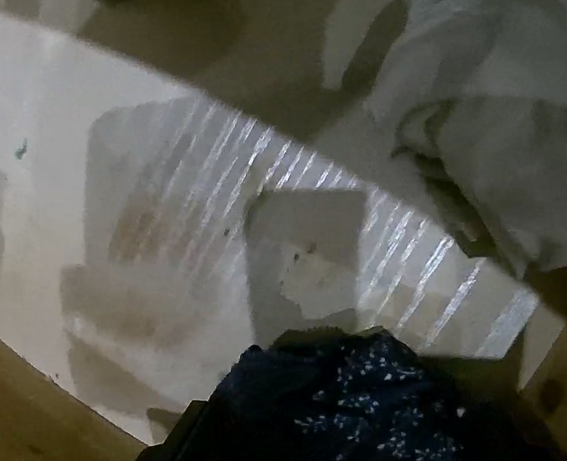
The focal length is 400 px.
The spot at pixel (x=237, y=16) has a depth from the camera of 11.0 centimetres.
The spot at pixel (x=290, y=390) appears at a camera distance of 9.9 centimetres.
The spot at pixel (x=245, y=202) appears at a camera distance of 11.4 centimetres.
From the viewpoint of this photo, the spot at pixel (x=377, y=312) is 11.2 centimetres away.
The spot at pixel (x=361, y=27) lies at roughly 10.6 centimetres from the camera.
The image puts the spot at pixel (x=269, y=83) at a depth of 11.1 centimetres.
